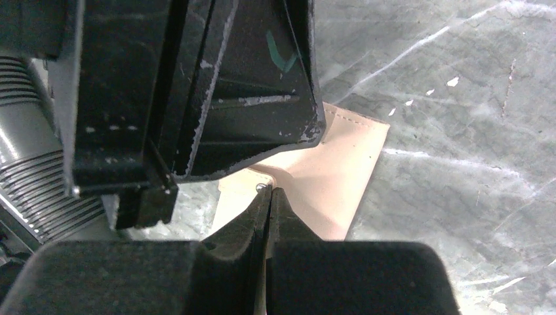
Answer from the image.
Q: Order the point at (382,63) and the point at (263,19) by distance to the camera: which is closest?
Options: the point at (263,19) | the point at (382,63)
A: the point at (263,19)
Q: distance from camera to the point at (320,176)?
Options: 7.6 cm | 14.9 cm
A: 14.9 cm
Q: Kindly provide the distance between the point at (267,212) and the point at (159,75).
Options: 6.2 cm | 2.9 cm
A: 6.2 cm
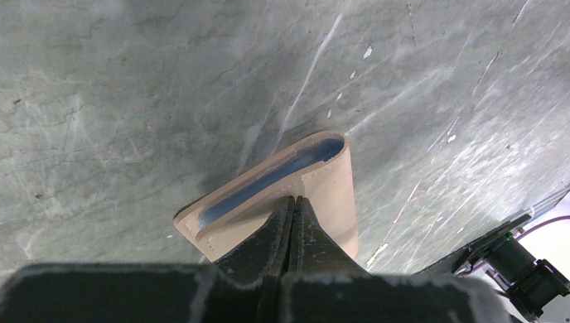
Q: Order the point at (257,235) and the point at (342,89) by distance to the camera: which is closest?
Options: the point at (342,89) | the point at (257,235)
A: the point at (257,235)
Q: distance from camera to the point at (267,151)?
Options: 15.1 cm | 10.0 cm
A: 15.1 cm
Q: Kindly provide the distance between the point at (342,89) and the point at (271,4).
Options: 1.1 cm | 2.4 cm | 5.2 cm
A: 5.2 cm
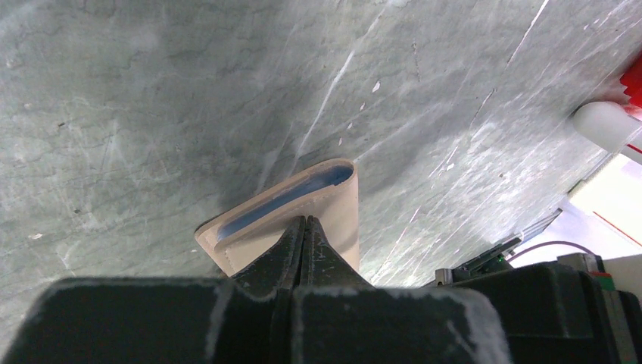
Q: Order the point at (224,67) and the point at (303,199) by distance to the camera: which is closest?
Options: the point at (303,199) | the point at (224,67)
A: the point at (224,67)
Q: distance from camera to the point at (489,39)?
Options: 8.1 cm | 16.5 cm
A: 16.5 cm
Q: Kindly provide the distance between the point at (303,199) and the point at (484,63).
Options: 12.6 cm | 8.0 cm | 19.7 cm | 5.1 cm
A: 12.6 cm
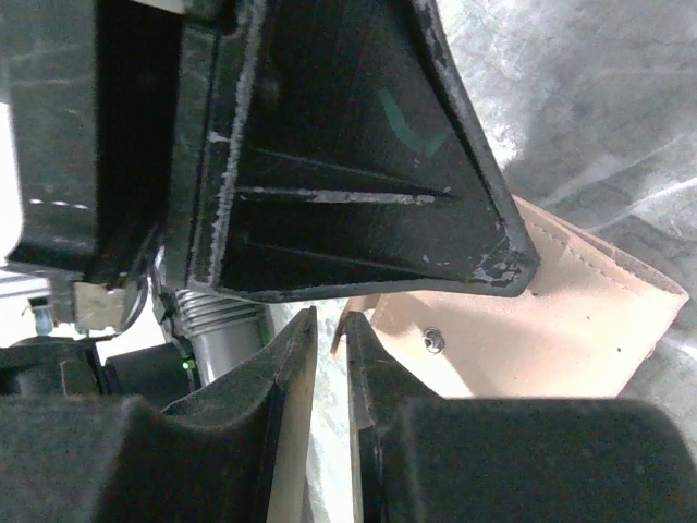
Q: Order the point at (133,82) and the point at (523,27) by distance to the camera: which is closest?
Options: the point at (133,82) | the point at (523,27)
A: the point at (133,82)
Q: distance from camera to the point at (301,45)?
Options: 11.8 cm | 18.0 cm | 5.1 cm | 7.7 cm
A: 7.7 cm
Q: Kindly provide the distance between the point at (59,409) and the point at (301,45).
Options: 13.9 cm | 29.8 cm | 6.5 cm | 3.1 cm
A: 6.5 cm
